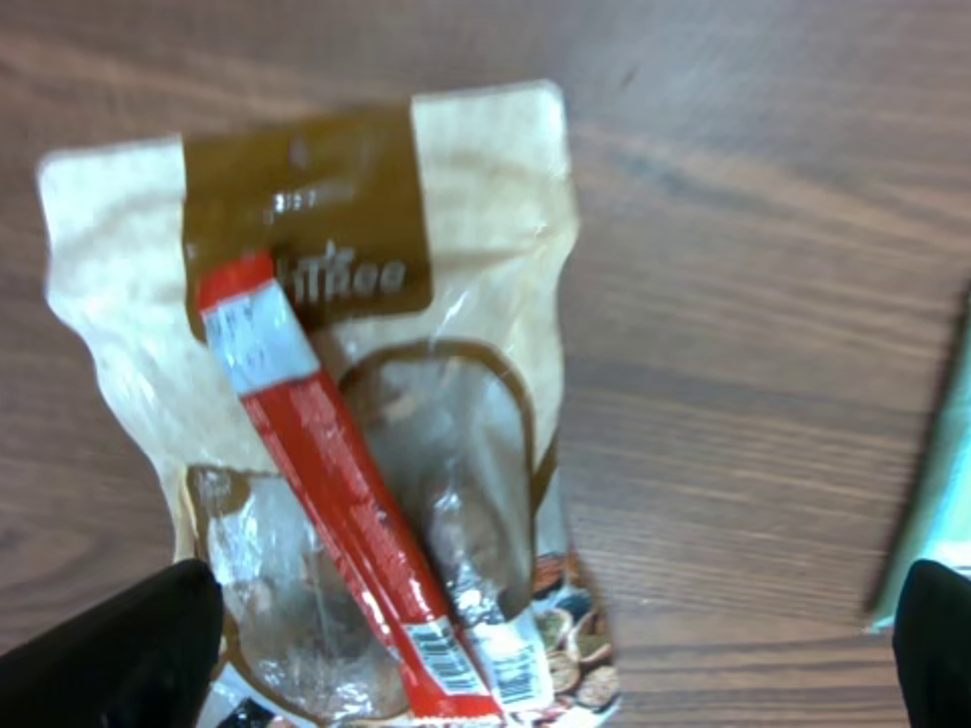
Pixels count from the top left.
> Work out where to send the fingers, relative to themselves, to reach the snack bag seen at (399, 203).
43 millimetres to the left, 30 millimetres up and 123 millimetres forward
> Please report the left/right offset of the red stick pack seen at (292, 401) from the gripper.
69 millimetres to the left
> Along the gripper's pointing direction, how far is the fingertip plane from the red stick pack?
85 millimetres
